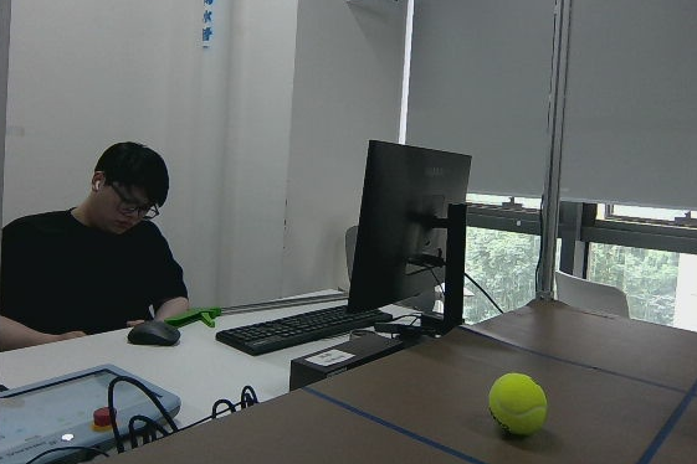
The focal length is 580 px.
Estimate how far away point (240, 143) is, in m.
2.604
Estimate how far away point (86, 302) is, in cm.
157.1
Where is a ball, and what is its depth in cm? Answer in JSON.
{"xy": [516, 398], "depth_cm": 66.1}
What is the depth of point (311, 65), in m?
2.547
